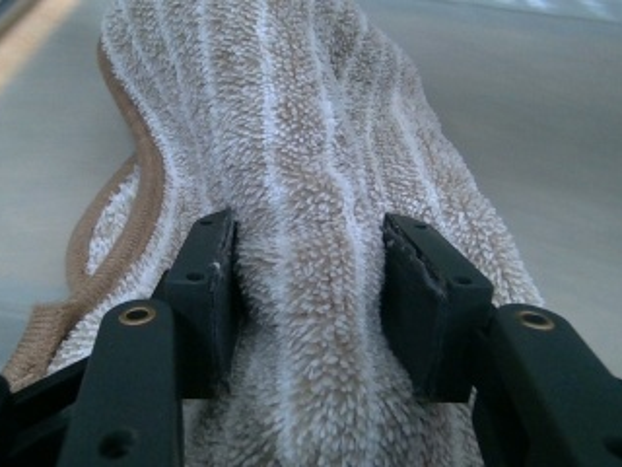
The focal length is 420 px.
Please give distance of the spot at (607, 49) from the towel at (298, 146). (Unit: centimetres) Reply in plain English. The spot at (607, 49) and the towel at (298, 146) sit about 22.1cm from each other.
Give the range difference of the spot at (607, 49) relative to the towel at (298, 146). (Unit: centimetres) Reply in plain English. From the camera, the spot at (607, 49) is more distant than the towel at (298, 146) by 13.2cm.
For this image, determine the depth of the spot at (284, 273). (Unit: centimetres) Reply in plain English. The range from the camera to the spot at (284, 273) is 8.8cm.
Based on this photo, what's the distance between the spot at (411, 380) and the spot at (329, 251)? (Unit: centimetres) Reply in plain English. Between the spot at (411, 380) and the spot at (329, 251), the distance is 3.0cm.
